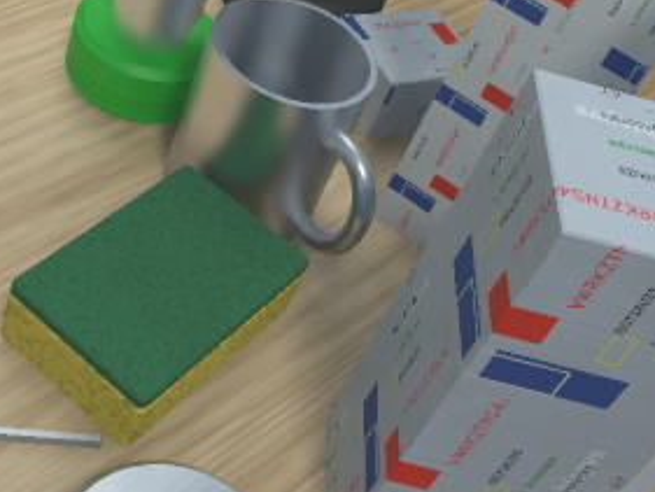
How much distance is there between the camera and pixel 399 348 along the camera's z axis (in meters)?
0.414

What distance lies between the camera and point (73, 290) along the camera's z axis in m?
0.438

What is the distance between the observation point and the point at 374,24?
0.615 metres

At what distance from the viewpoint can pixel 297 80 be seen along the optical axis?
0.546 meters

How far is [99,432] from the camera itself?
0.441 metres

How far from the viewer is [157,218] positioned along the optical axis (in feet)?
1.568

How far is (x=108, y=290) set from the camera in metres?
0.444

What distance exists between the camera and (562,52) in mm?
479

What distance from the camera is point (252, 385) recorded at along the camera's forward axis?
48.1 centimetres
